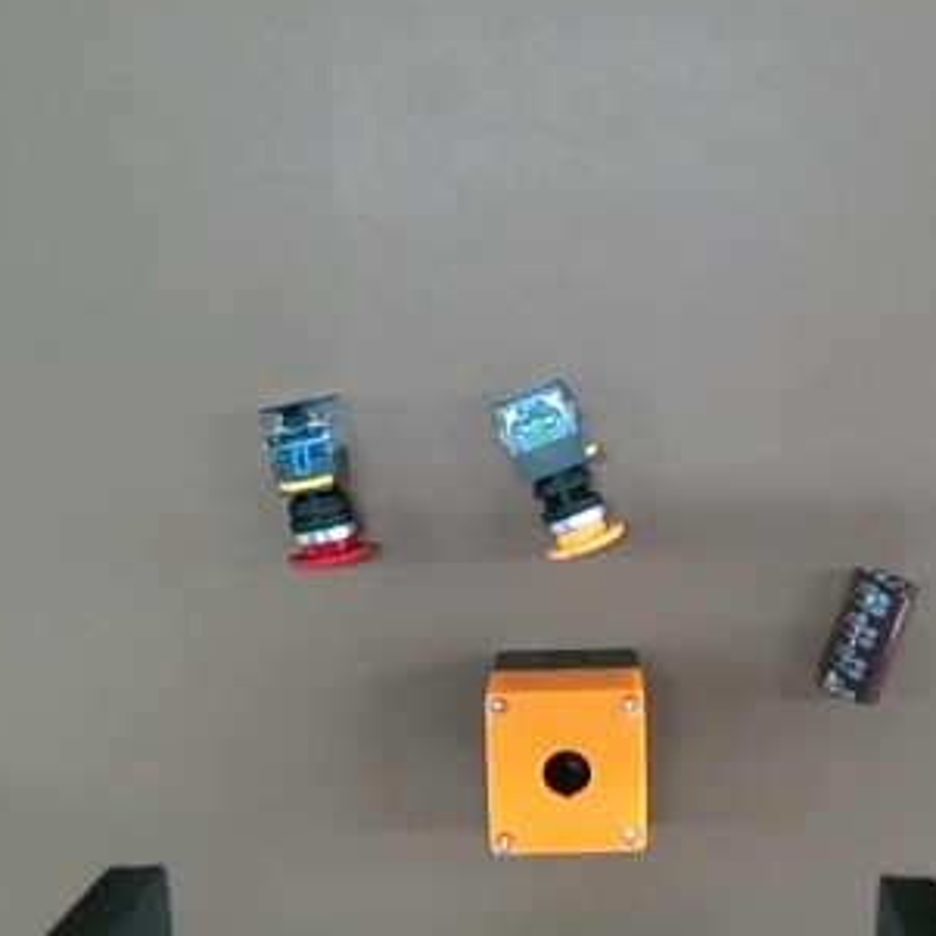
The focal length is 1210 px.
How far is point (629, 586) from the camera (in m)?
0.60
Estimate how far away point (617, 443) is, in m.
0.59
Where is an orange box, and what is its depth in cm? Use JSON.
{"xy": [561, 710], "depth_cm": 54.3}
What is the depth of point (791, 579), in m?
0.60
